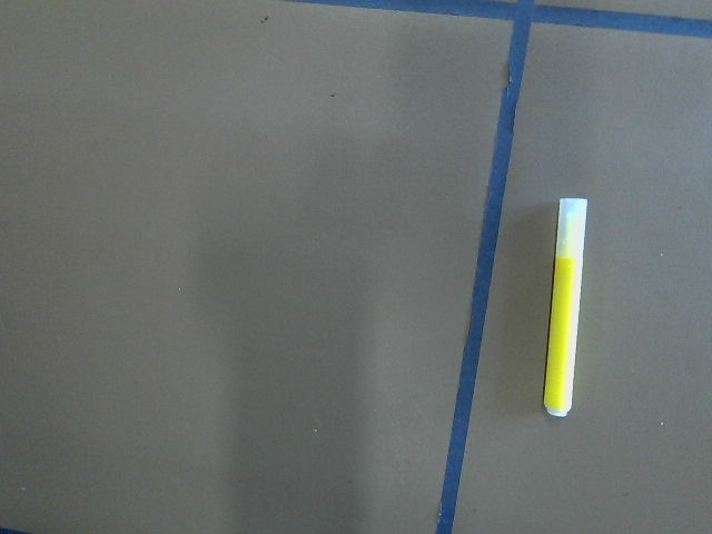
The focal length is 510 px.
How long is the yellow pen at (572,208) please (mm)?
Around 133 millimetres

